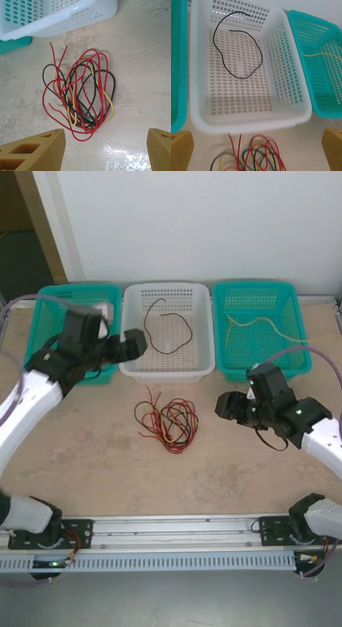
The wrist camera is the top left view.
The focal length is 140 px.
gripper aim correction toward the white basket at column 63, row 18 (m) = left: 0.060; up: 0.068
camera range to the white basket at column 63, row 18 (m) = 0.192
